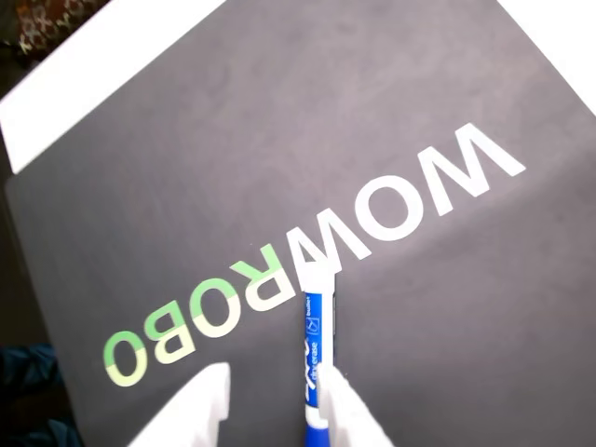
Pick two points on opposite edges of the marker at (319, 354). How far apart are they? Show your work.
Actual span ≈ 1.7 cm
Opposite edges: (304, 354), (333, 354)
Span in pixels = 333 - 304 = 29 px
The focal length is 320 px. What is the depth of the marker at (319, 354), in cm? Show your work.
Depth = focal length · actual span / span in pixels = 320 · 1.7 / 29 = 18.8 cm
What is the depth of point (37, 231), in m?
0.28
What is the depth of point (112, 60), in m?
0.28
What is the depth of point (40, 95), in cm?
30.0
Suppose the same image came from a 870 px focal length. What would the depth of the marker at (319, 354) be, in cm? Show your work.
Depth = focal length · actual span / span in pixels = 870 · 1.7 / 29 = 51.0 cm
